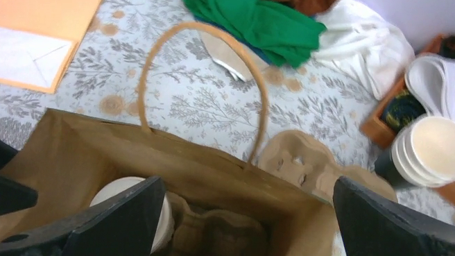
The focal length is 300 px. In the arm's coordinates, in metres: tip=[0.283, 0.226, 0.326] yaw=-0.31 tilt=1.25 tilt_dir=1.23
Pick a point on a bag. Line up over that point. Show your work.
Bag: pixel (82, 150)
Where the gripper would land: (229, 235)
Error right in the picture ≈ -0.139 m
Error up in the picture ≈ 0.057 m
Picture right, in the arm's axes = (cos(yaw), sin(yaw)) = (cos(-0.31), sin(-0.31)) = (0.952, -0.305)
Picture up, in the arm's axes = (-sin(yaw), cos(yaw)) = (0.305, 0.952)
Move = error right × picture right + error up × picture up = -0.139 × (0.952, -0.305) + 0.057 × (0.305, 0.952) = (-0.115, 0.097) m
Goal = tip + move = (0.283, 0.226) + (-0.115, 0.097) = (0.168, 0.323) m
Length of the move = √((-0.115)² + 0.097²) = 0.150 m
Lined up before moving (within 0.02 m)? 0.150 ≥ 0.02, so no
